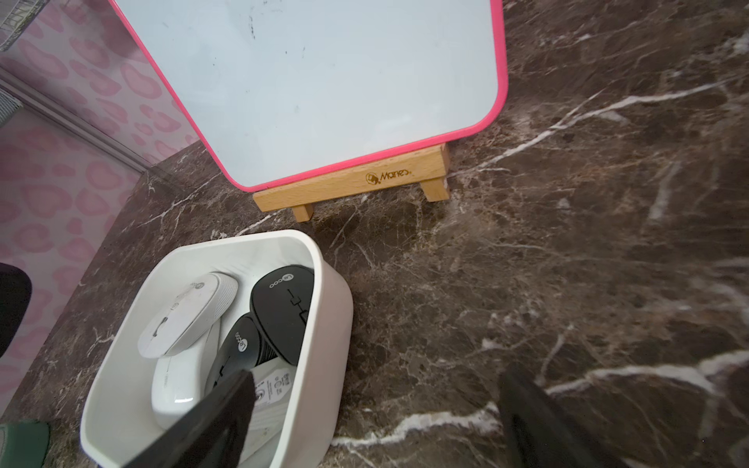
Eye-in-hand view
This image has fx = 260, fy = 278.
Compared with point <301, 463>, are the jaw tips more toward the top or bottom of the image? Top
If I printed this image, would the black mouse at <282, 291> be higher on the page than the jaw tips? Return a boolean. True
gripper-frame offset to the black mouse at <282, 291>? Left by 7.3cm / down by 4.4cm / forward by 10.6cm
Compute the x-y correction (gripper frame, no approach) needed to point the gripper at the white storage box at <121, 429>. Left by 21.4cm / down by 14.9cm
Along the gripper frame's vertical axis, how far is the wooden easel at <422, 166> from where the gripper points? Up by 4.5cm
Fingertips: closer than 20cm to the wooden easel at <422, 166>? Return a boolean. True
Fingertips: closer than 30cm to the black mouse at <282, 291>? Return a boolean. True
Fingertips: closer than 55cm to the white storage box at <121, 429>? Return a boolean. True
